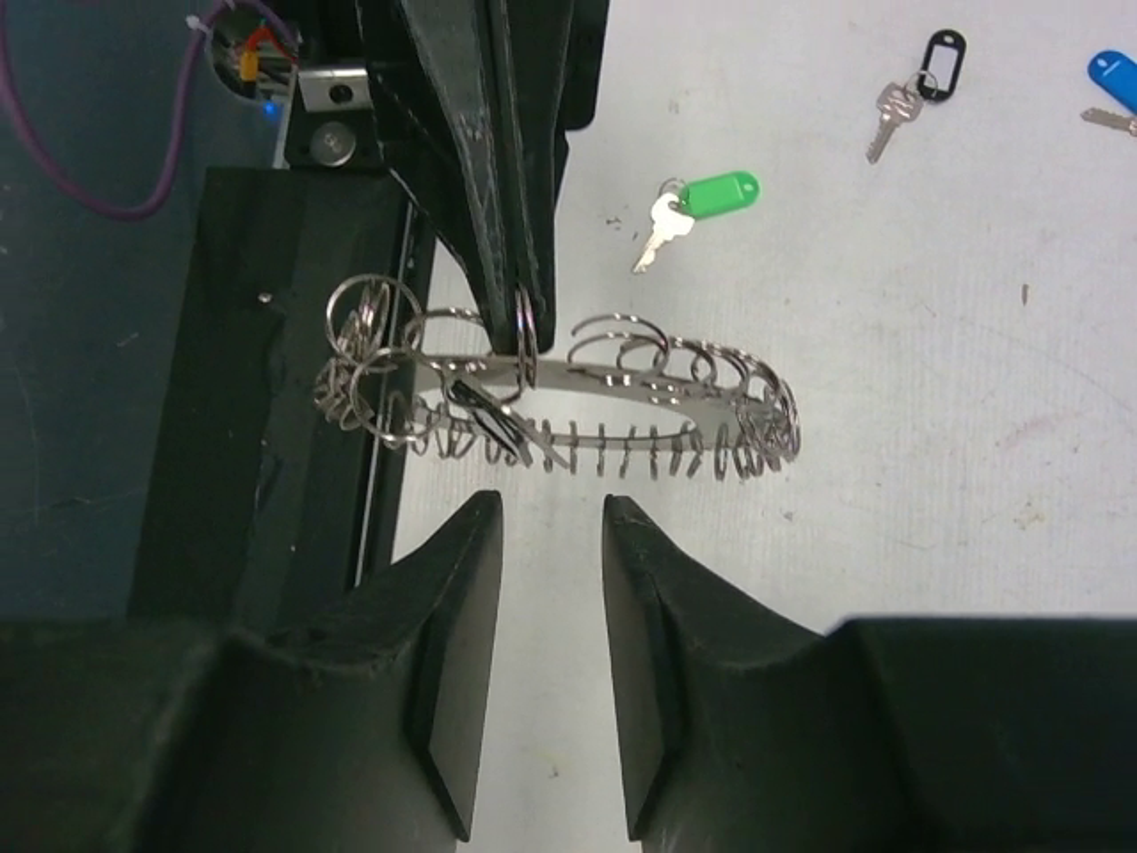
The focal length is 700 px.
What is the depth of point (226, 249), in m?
0.45
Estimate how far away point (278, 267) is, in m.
0.44
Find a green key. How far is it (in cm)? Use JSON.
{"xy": [723, 194], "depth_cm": 41.5}
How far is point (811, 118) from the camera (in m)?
0.42
